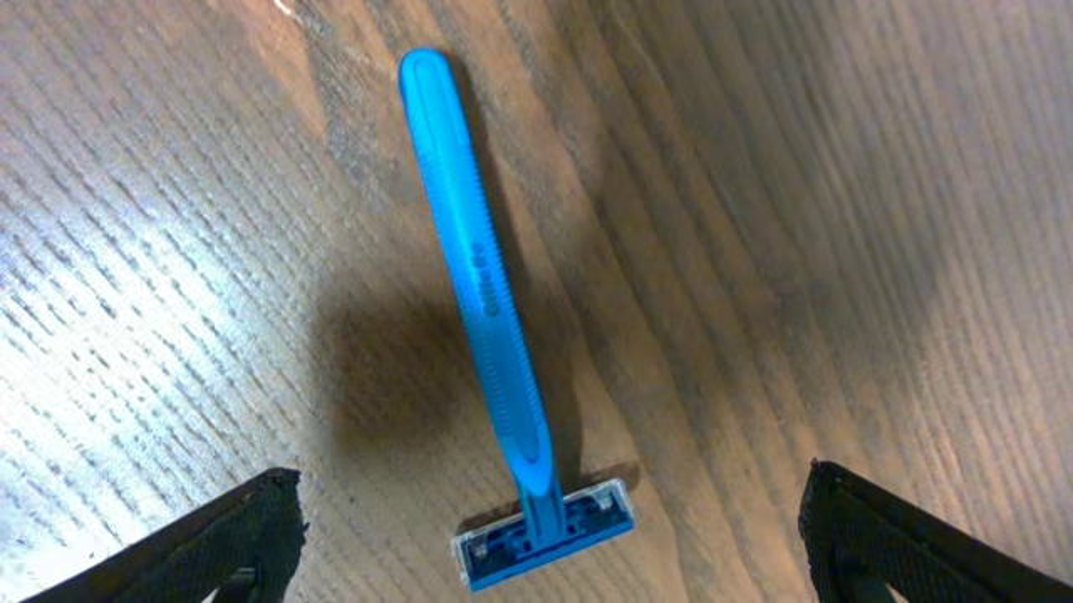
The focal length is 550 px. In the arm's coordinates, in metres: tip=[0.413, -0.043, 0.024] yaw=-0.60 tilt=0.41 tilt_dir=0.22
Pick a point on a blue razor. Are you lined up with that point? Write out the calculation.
Blue razor: pixel (490, 319)
Spot straight below the gripper: (510, 453)
Offset right in the image: about -0.003 m
Offset up in the image: about 0.028 m
Image right, in the arm's axes = (cos(yaw), sin(yaw)) = (cos(-0.60), sin(-0.60)) = (0.825, -0.565)
Image up, in the arm's axes = (-sin(yaw), cos(yaw)) = (0.565, 0.825)
Move = offset right * image right + offset up * image up = -0.003 * (0.825, -0.565) + 0.028 * (0.565, 0.825) = (0.013, 0.025) m
New position = tip + move = (0.413, -0.043) + (0.013, 0.025) = (0.426, -0.018) m
Distance to move = sqrt(0.013^2 + 0.025^2) = 0.028 m
Lined up (within 0.02 m)? 0.028 >= 0.02, so no
